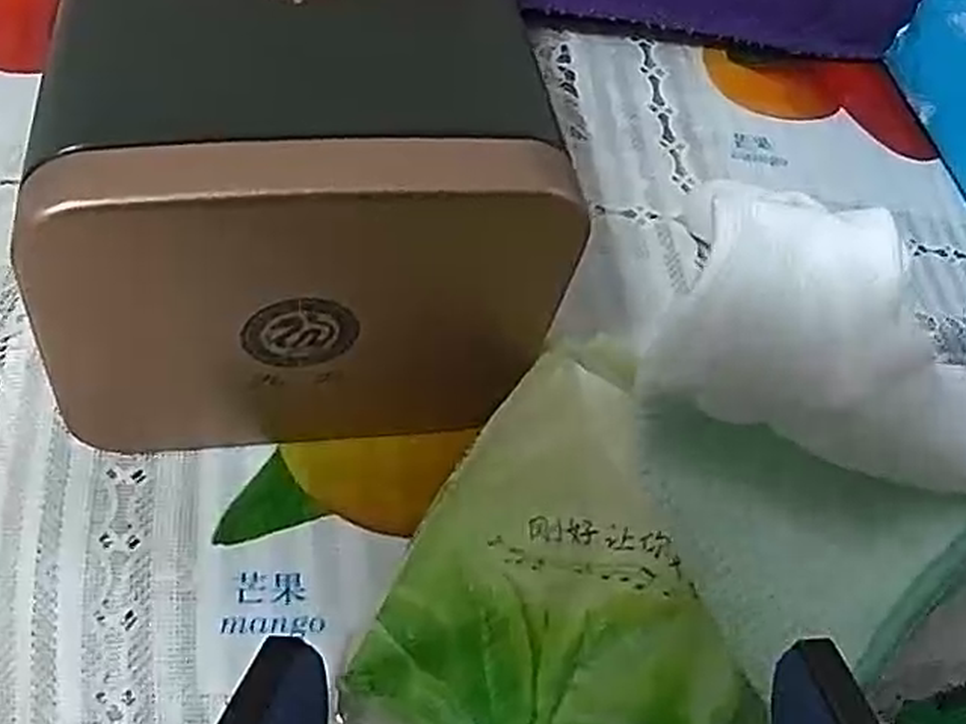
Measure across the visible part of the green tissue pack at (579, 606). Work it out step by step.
True span ≈ 5.3 cm
Endpoints: (421, 523), (742, 691)
Apparent span = √((742 - 421)² + (691 - 523)²) = 362 px
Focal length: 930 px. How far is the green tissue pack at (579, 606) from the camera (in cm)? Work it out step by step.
Distance = focal length × true span / apparent span = 930 × 5.3 / 362 = 13.6 cm
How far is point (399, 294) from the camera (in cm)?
13.1
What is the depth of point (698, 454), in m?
0.137
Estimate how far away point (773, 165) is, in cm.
23.5
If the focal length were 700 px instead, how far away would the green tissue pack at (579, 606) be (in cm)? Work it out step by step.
Distance = focal length × true span / apparent span = 700 × 5.3 / 362 = 10.2 cm
